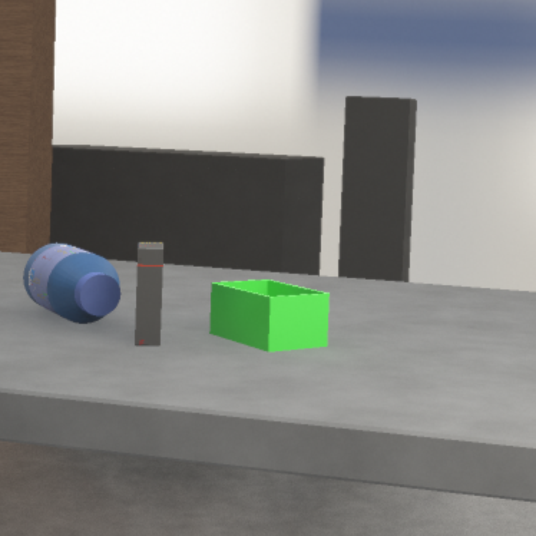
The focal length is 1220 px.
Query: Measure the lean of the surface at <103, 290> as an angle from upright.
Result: 0 deg
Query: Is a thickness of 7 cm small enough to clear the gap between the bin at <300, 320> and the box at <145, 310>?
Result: no
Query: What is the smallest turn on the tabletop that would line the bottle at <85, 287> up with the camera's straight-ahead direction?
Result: 27 deg
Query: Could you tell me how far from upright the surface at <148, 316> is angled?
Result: 0 deg
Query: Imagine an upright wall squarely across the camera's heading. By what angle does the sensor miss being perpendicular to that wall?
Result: 83 deg
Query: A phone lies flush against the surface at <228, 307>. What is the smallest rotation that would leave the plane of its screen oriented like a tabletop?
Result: 90 deg
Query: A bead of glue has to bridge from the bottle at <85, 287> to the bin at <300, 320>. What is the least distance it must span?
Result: 6 cm
